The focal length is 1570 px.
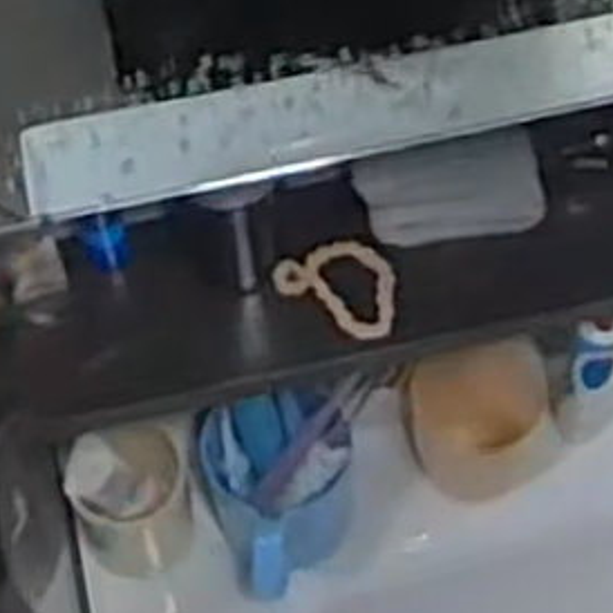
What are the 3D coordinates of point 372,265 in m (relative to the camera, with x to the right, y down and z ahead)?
(0.032, -0.020, 0.759)

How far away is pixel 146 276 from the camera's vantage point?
778mm

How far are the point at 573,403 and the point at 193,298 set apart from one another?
306mm

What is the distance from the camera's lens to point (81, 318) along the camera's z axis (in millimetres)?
769

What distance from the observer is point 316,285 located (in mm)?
749

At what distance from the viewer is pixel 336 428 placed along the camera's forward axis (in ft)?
2.948

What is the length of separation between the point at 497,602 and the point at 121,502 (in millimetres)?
260

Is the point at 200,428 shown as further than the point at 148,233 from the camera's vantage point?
Yes

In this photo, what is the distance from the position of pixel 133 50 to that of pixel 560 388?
1.374ft

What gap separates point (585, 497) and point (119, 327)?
14.77 inches

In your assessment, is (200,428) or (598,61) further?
(200,428)

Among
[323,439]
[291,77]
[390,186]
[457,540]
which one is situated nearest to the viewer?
[291,77]

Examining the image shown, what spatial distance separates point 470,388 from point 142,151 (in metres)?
0.448

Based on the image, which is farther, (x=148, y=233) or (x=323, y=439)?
(x=323, y=439)

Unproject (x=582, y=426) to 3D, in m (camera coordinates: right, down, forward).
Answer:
(0.173, 0.074, 0.995)

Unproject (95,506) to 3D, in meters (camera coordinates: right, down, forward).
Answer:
(-0.120, 0.113, 0.901)

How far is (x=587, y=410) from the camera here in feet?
3.271

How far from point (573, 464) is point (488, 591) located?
9.8 centimetres

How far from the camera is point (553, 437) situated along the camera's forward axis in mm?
993

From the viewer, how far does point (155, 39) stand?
114.0 centimetres

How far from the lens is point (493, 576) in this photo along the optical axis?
1016 millimetres

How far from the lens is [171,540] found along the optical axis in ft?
3.123

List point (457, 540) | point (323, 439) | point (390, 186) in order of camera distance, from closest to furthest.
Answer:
point (390, 186)
point (323, 439)
point (457, 540)
